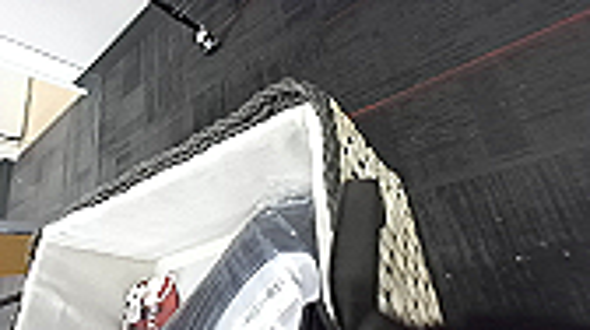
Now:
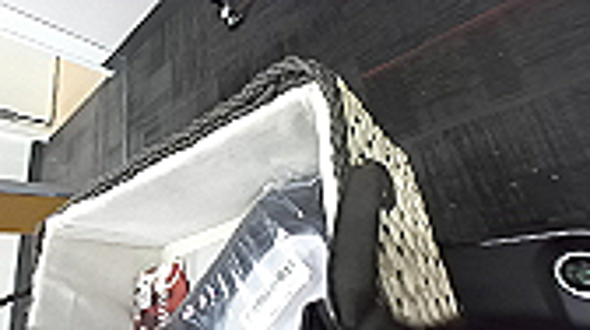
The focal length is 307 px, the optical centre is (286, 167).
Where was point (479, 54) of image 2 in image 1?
[477, 102]
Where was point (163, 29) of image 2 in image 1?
[138, 49]
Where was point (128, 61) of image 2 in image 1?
[101, 79]
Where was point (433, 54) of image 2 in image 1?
[426, 98]
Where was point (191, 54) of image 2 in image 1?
[166, 77]
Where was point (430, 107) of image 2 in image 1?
[422, 158]
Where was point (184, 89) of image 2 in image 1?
[157, 115]
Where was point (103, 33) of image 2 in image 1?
[74, 50]
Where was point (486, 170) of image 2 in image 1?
[486, 238]
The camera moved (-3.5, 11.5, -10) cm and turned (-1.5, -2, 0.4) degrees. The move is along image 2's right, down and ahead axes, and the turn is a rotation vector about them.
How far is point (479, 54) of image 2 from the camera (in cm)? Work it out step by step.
Same point in image 1: (477, 102)
Lens distortion: small
Corrected for the turn = (477, 102) rotated by (1.5, 2, -0.4) degrees = (493, 91)
Shift in y = 91 - 54 = 37 px
Pixels from centre = 91 - 167 = -76 px
Depth = (focal length · move down - pixels from centre · move ahead) / shift = (307 · 11.5 - (-76) · (-10)) / 37 = (3530.5 - 760) / 37 = 2770.5 / 37 = 74.9 cm
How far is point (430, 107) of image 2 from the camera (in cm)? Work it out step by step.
Same point in image 1: (422, 158)
Lens distortion: small
Corrected for the turn = (422, 158) rotated by (1.5, 2, -0.4) degrees = (435, 149)
Shift in y = 149 - 107 = 42 px
Pixels from centre = 149 - 167 = -18 px
Depth = (focal length · move down - pixels from centre · move ahead) / shift = (307 · 11.5 - (-18) · (-10)) / 42 = (3530.5 - 180) / 42 = 3350.5 / 42 = 79.8 cm
